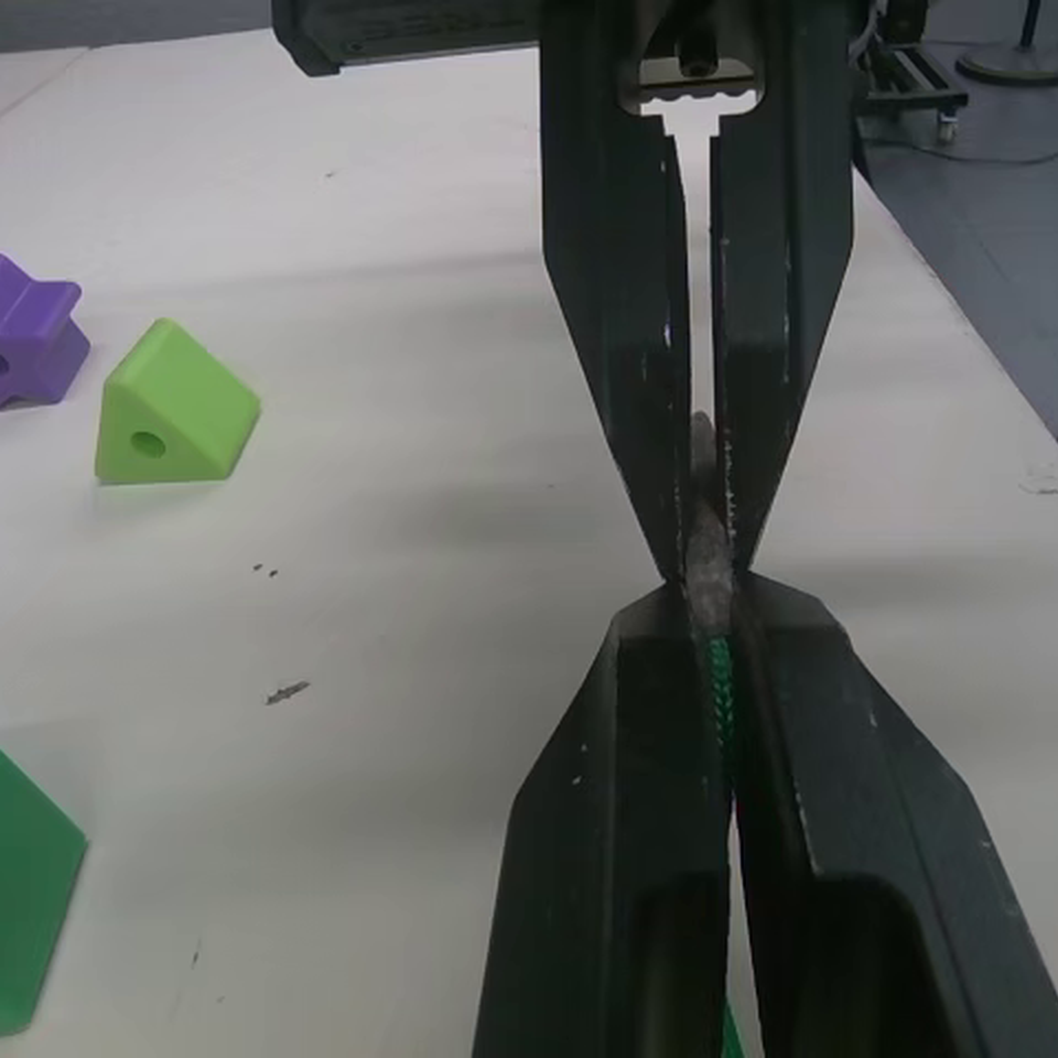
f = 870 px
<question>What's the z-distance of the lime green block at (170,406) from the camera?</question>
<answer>20 cm</answer>
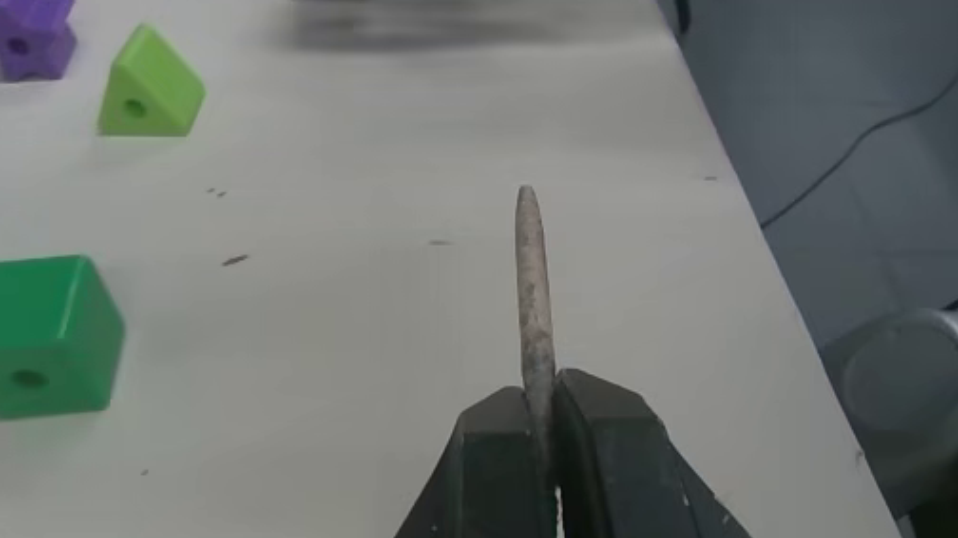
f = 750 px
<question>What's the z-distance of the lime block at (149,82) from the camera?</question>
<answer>26 cm</answer>
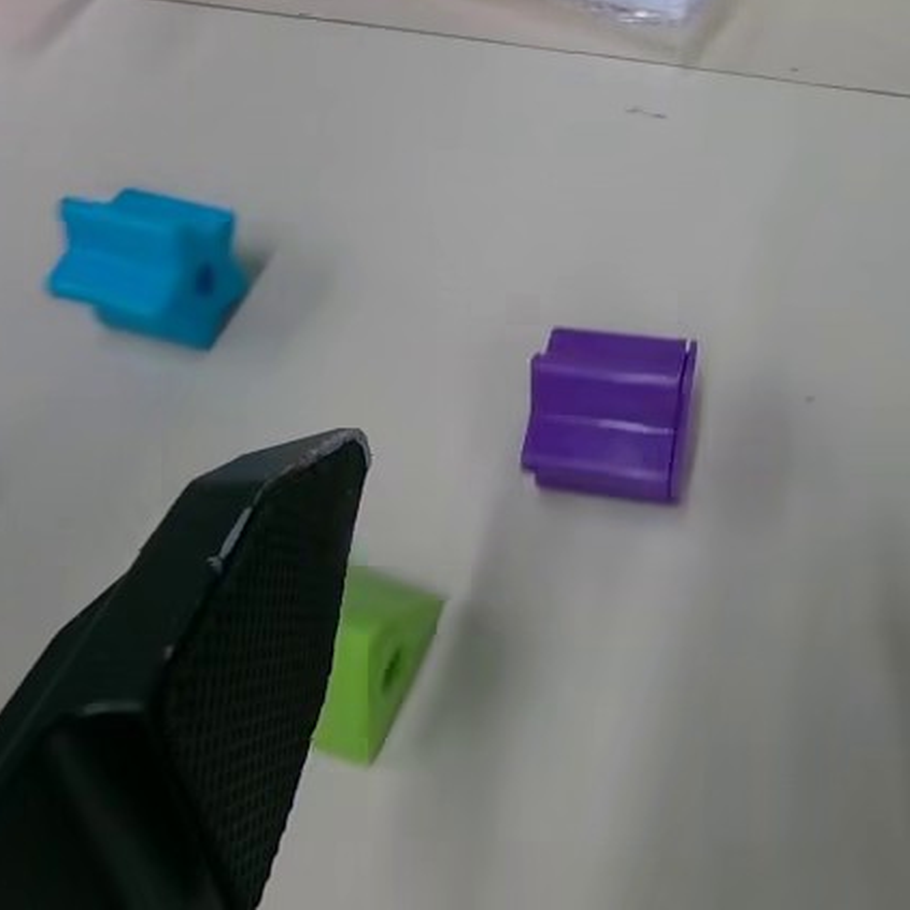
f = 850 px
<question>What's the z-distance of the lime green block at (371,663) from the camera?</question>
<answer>14 cm</answer>
